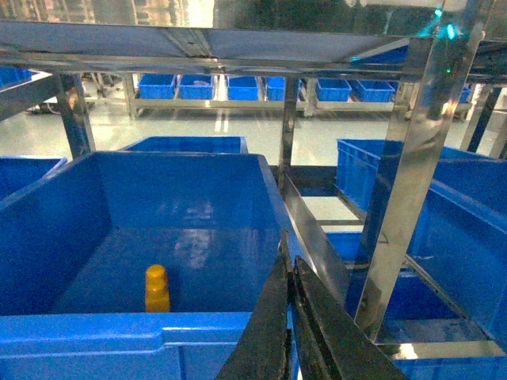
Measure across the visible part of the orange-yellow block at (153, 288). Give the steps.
Real size ≈ 2.8 cm
Endpoints: (146, 288), (167, 288)
Size in the image = 167 − 146 = 21 px
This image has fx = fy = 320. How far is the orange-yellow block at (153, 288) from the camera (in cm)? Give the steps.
Depth = focal length × real size / size in the image = 320 × 2.8 / 21 = 42.7 cm
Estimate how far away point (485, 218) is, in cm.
42.8
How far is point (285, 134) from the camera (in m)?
1.040
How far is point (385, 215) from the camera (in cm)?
32.1
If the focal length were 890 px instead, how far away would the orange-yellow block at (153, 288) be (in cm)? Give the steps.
Depth = focal length × real size / size in the image = 890 × 2.8 / 21 = 118.7 cm
